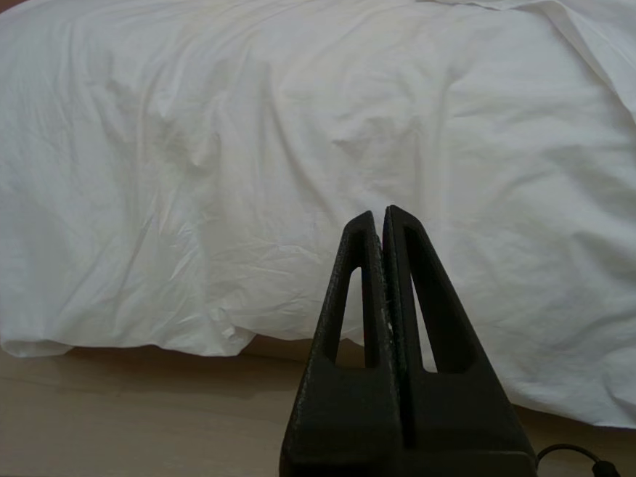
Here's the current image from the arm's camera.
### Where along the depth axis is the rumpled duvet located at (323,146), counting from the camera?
That's 49.8 cm.

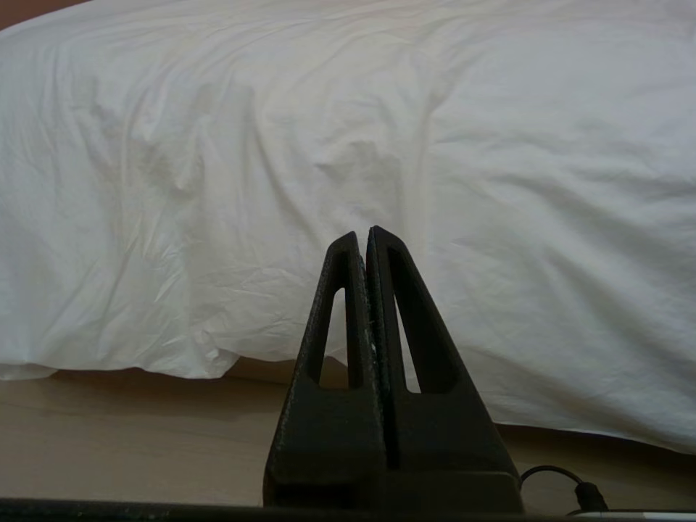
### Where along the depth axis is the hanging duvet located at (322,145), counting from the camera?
That's 50.0 cm.

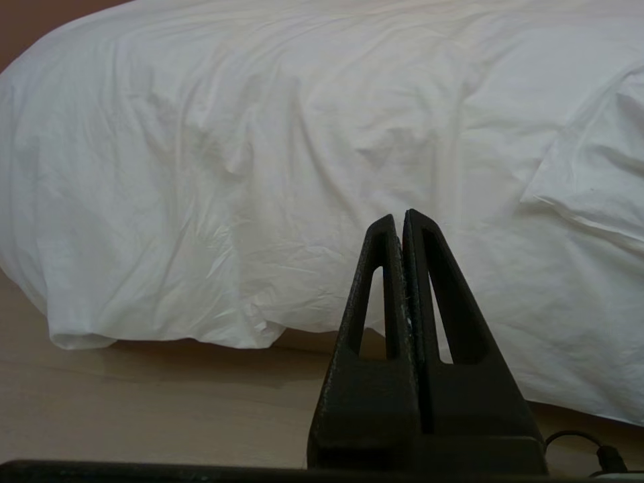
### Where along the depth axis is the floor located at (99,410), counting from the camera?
That's 87.7 cm.

